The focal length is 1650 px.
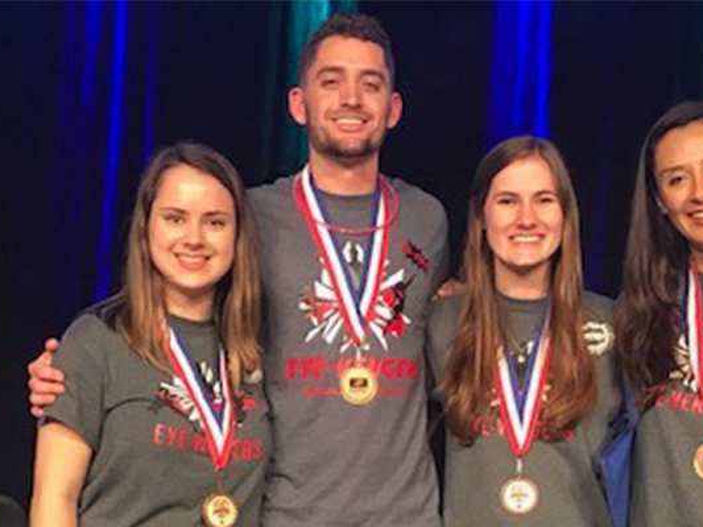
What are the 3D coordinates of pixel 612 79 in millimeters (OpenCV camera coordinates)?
(844, -596, 5291)

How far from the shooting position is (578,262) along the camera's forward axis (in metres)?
3.71

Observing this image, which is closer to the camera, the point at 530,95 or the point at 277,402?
the point at 277,402

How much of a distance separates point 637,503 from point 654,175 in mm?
752

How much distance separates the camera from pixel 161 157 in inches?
145

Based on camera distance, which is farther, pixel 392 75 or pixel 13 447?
pixel 13 447

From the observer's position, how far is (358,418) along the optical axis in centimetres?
361

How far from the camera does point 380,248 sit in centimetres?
383

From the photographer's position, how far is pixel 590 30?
5339mm

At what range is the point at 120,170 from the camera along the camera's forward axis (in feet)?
17.5

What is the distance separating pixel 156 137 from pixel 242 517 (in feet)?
6.84

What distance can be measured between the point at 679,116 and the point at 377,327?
840 mm

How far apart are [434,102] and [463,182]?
0.91 ft

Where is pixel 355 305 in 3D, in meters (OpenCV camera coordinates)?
(0.01, 0.09, 3.70)

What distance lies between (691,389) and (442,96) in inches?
77.8

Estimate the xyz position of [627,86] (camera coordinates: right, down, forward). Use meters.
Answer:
(0.89, -0.57, 5.28)

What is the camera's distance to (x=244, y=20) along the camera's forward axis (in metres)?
5.39

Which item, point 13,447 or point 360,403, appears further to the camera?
point 13,447

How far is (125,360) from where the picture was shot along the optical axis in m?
3.49

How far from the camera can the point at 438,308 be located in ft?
12.6

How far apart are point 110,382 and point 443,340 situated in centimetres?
78
